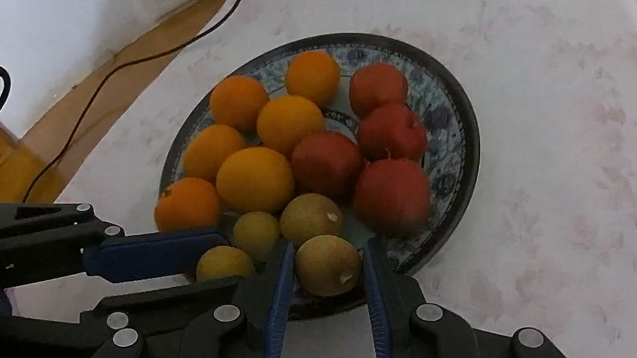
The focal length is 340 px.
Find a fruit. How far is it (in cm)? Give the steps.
Pixel: (254, 179)
Opposite edges: (255, 147), (255, 211)
Apparent span = 211 - 147 = 64 px
True span ~ 3.0 cm
Distance from the camera = focal length * true span / apparent span = 340 * 3.0 / 64 = 15.9 cm
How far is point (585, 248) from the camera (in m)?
0.12
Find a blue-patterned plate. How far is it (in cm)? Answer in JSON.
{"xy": [438, 97], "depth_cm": 17.1}
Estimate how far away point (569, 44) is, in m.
0.18
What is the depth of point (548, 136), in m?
0.15
